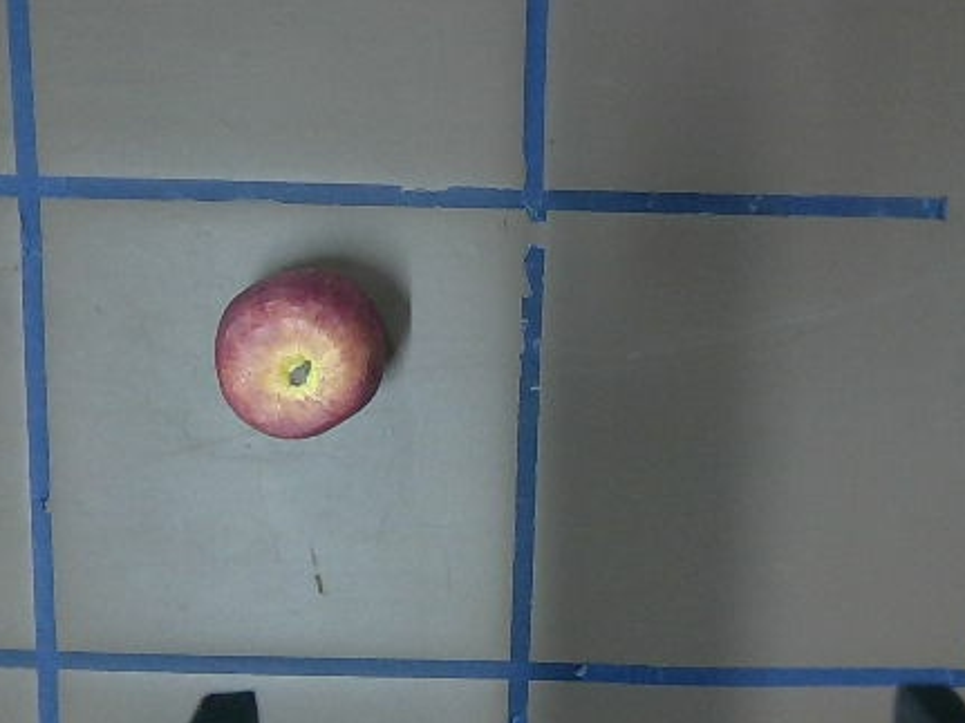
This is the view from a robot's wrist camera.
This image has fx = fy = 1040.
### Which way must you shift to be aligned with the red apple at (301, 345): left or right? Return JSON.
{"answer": "left"}

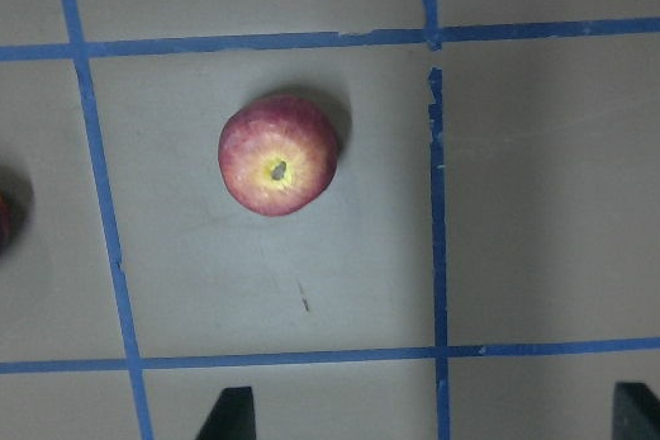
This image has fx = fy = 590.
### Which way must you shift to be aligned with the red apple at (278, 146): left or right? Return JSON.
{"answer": "left"}

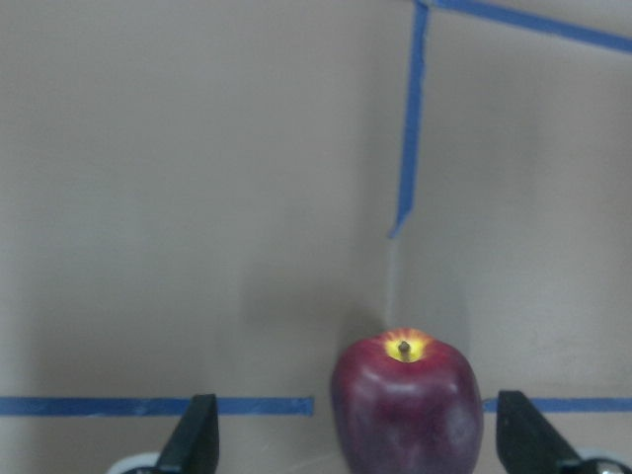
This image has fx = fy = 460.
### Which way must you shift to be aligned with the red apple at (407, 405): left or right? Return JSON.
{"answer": "right"}

